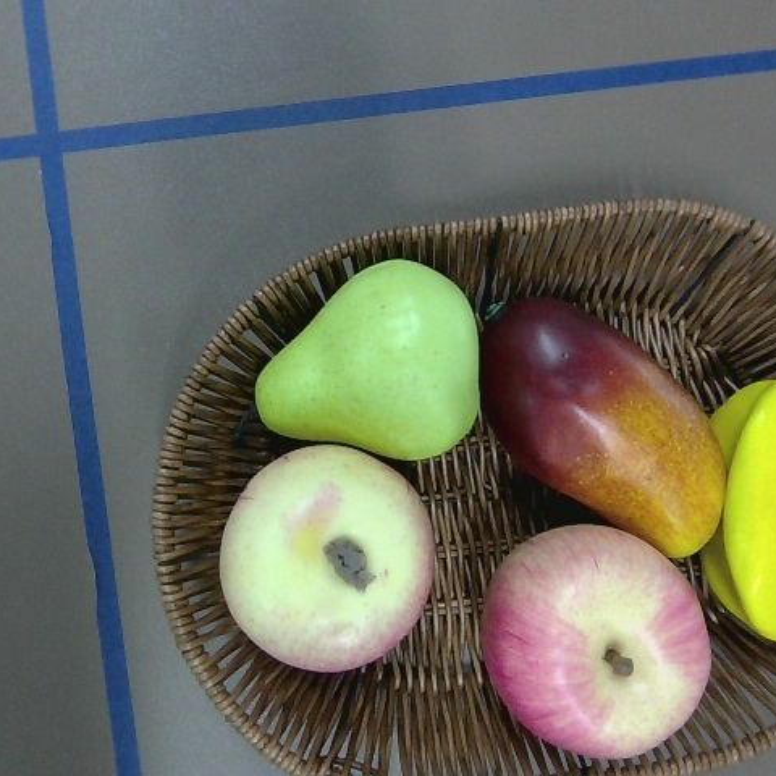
Input: Which way across the photo must the green pear at x=380, y=375 be dragged so that it reaches the basket at x=728, y=303? Select right or left.
A) right
B) left
Output: A)
Input: Looking at this image, is the green pear at x=380, y=375 narrow enough for a gripper whose fingers open to 50 mm?
A) No
B) Yes
Output: A)
